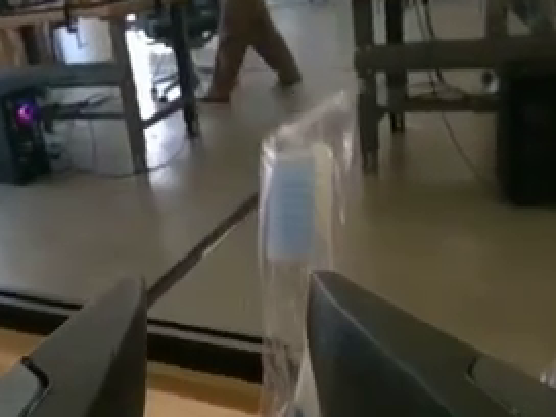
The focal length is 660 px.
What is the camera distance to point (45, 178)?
3303mm

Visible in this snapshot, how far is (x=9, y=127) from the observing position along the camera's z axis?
3176 millimetres

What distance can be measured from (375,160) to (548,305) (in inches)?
49.71

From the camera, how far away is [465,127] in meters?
3.272

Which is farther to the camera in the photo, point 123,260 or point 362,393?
point 123,260

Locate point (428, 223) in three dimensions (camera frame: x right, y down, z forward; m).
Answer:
(0.503, 0.051, 2.384)

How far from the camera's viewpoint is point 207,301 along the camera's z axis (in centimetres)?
207.4

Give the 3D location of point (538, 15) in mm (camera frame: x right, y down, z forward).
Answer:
(995, -751, 2727)

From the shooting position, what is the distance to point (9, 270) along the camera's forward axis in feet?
7.712

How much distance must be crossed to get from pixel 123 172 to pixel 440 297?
1.880 metres

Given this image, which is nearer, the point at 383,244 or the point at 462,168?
the point at 383,244

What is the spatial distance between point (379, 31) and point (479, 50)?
544mm

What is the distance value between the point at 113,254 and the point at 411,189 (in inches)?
46.23

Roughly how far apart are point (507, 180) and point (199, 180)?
51.97 inches

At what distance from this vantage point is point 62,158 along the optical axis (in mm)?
3474

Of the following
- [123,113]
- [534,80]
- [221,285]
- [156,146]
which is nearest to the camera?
[221,285]

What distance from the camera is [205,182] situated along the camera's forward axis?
307.9 centimetres

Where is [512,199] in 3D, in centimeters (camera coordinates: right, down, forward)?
(83.5, -3.5, 256.2)

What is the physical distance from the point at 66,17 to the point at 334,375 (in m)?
3.340

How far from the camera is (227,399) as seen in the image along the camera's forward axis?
0.335 metres

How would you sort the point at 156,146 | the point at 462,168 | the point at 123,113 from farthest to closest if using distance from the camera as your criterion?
the point at 156,146, the point at 123,113, the point at 462,168

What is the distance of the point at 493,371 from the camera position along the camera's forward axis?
75 mm

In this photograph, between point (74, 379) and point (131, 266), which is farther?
point (131, 266)
